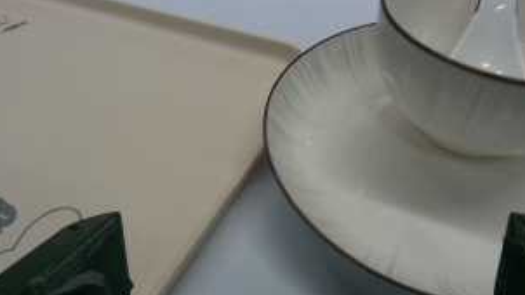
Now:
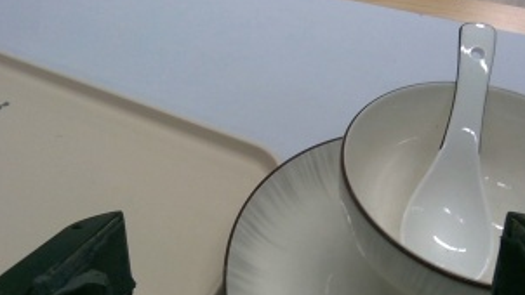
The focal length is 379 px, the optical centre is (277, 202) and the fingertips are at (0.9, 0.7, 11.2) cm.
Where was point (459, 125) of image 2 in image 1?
[491, 1]
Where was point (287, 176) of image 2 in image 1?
[317, 57]
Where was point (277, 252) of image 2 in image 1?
[309, 127]
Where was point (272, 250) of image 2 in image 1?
[304, 125]
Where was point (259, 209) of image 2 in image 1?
[292, 85]
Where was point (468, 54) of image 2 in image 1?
out of view
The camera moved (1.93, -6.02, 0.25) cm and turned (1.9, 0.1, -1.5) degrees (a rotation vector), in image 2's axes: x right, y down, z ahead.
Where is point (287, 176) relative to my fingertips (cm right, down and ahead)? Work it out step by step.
Same point in image 1: (317, 57)
Lens distortion: small
Corrected for the turn = (317, 57) rotated by (-1.9, -0.1, 1.5) degrees = (319, 72)
Disparity in y = 72 - 176 = -104 px
Pixels from centre = 72 - 202 = -130 px
Depth = (focal length * move down - pixels from centre * move ahead) / disparity = (379 * (-6.02) - (-130) * 0.25) / (-104) = (-2281.58 - (-32.5)) / (-104) = -2249.08 / (-104) = 21.6 cm
Right of the camera = (x - centre x) * depth / focal length = (287 - 277) * 21.6 / 379 = 0.6 cm
Down from the camera = (y - centre y) * depth / focal length = (176 - 202) * 21.6 / 379 = -1.5 cm
From the fingertips = (right, down, depth) - fingertips = (0.6, -1.5, 21.6) - (0.9, 0.7, 11.2) = (-0.3, -2.2, 10.4) cm
Between the fingers? no
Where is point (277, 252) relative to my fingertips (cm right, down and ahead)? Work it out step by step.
Same point in image 1: (309, 127)
Lens distortion: small
Corrected for the turn = (309, 127) rotated by (-1.9, -0.1, 1.5) degrees = (310, 141)
Disparity in y = 141 - 252 = -111 px
Pixels from centre = 141 - 202 = -61 px
Depth = (focal length * move down - pixels from centre * move ahead) / disparity = (379 * (-6.02) - (-61) * 0.25) / (-111) = (-2281.58 - (-15.25)) / (-111) = -2266.33 / (-111) = 20.4 cm
Right of the camera = (x - centre x) * depth / focal length = (277 - 277) * 20.4 / 379 = 0.0 cm
Down from the camera = (y - centre y) * depth / focal length = (252 - 202) * 20.4 / 379 = 2.7 cm
From the fingertips = (right, down, depth) - fingertips = (0.0, 2.7, 20.4) - (0.9, 0.7, 11.2) = (-0.9, 2.0, 9.2) cm
Between the fingers? no
